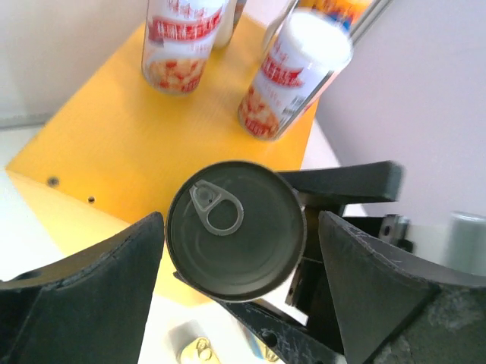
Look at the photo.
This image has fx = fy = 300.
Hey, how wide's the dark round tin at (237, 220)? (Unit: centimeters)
7 centimetres.

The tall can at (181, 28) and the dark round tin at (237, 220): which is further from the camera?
The tall can.

